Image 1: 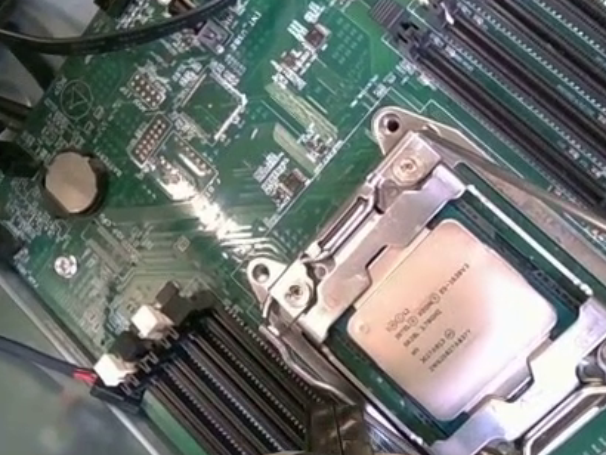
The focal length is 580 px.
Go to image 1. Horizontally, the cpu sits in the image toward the right.
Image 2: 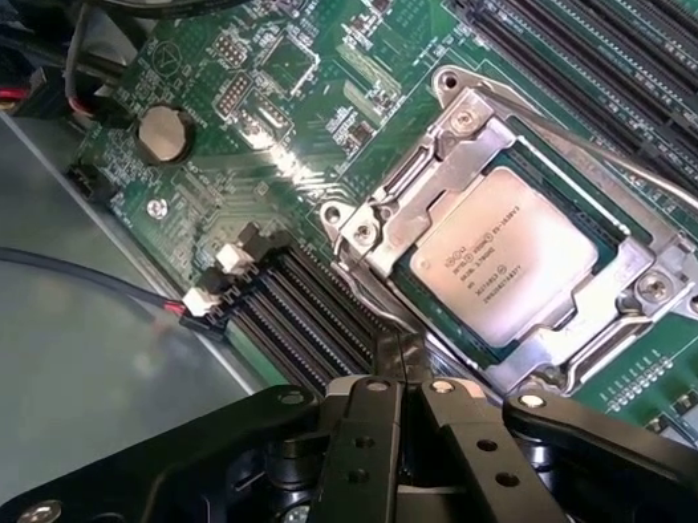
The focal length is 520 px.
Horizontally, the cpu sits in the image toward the right.
